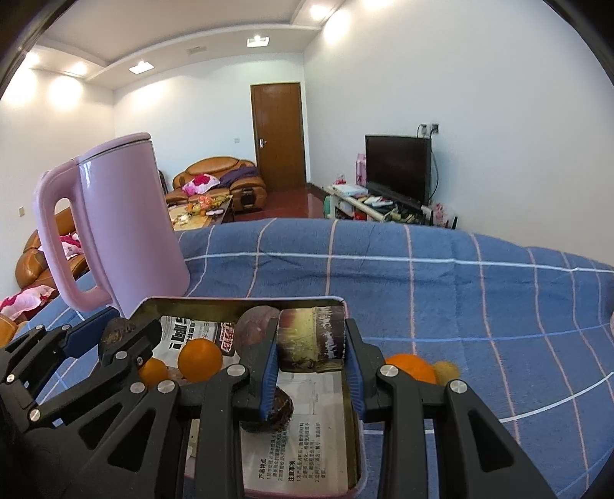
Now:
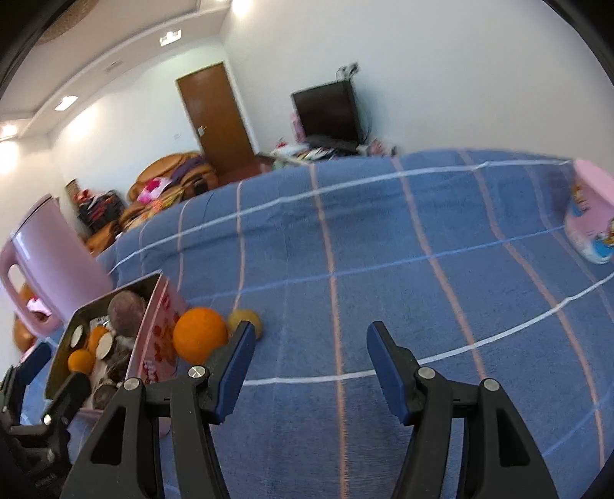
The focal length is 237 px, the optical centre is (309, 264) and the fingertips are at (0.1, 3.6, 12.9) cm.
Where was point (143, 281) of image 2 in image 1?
[306, 301]
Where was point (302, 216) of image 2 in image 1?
[468, 281]
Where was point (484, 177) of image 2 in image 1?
[575, 278]
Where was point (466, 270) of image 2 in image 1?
[564, 348]
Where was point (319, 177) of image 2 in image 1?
[481, 249]
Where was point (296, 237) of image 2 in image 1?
[463, 299]
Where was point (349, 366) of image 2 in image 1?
[518, 410]
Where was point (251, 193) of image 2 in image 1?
[421, 243]
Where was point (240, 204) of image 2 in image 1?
[411, 250]
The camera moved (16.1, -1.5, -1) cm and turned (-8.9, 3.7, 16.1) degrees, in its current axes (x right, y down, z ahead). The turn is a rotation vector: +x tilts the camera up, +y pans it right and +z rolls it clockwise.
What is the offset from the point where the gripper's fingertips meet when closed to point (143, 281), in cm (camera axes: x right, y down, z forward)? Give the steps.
In image 1: (306, 301)
Lens distortion: too large to triangulate
Depth by eye ≈ 20.5 cm
Right of the camera ≈ -17.5 cm
Down from the camera ≈ 1.8 cm
From the fingertips = (right, down, depth) - fingertips = (-17.5, 1.8, 20.5) - (0.1, 3.6, 12.9) = (-17.6, -1.8, 7.6) cm
Would the fingertips close on that exact spot? no
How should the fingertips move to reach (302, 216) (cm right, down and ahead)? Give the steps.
In image 1: (468, 281)
Lens distortion: too large to triangulate
Depth by eye ≈ 23.3 cm
Right of the camera = (x - centre x) · depth / focal length = (302 - 309) · 23.3 / 237 = -0.7 cm
Down from the camera = (y - centre y) · depth / focal length = (216 - 264) · 23.3 / 237 = -4.7 cm
From the fingertips = (right, down, depth) - fingertips = (-0.7, -4.7, 23.3) - (0.1, 3.6, 12.9) = (-0.8, -8.3, 10.4) cm
Would the fingertips close on that exact spot? no
